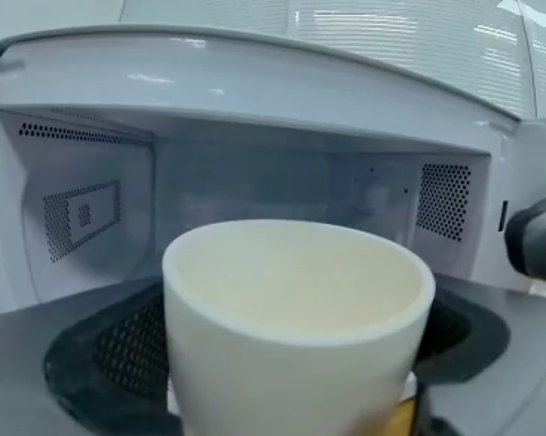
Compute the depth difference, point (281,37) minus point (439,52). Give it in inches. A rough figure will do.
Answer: Close to -21 in.
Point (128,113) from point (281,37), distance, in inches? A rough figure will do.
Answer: It comes to 3 in.
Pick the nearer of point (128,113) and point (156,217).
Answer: Point (128,113) is nearer the lens.
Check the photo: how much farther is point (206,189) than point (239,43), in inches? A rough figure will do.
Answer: By about 11 in.
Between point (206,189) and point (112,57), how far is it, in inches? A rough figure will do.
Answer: Roughly 12 in.
